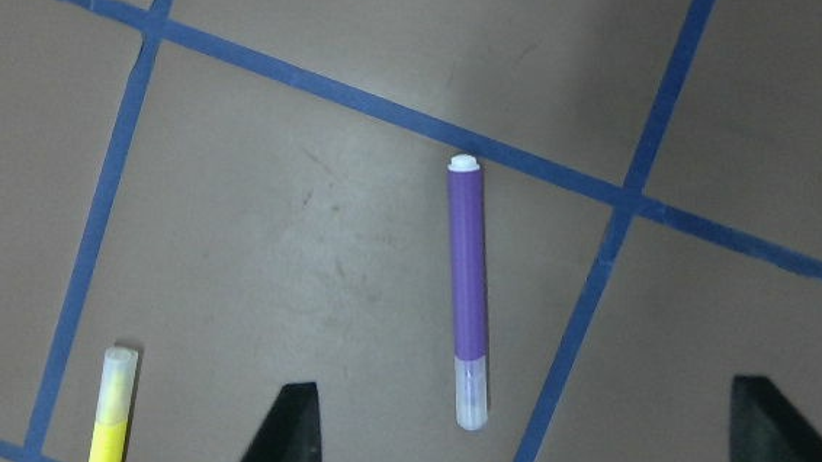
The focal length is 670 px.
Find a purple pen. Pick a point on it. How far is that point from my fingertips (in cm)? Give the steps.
Where the fingertips would meet: at (520, 393), depth ≈ 16.0 cm
Purple pen: at (466, 189), depth ≈ 31.9 cm
Forward = object depth - fingertip depth = 31.9 - 16.0 = 15.9 cm
Right of the fingertips ≈ -1.3 cm
Down from the fingertips ≈ -4.0 cm
Total distance = sqrt(forward^2 + right^2 + down^2) = sqrt(15.9^2 + (-1.3)^2 + (-4.0)^2) = 16.4 cm
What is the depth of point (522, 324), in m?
0.338
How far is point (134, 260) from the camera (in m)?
0.340
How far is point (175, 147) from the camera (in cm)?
33.1
